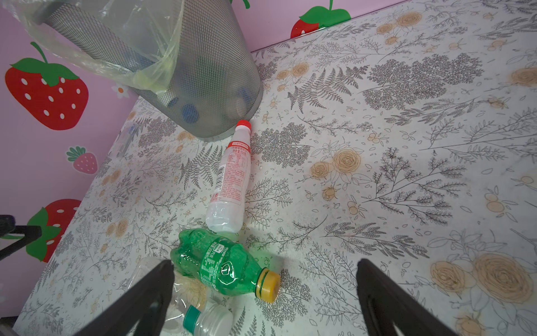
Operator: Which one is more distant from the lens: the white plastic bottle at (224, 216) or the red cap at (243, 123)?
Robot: red cap
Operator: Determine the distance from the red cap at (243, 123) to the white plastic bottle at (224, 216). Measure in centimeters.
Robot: 18.7
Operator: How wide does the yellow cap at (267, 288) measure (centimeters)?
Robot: 2.8
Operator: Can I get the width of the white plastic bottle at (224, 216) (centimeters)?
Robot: 5.0
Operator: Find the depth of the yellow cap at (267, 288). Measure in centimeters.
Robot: 21.7
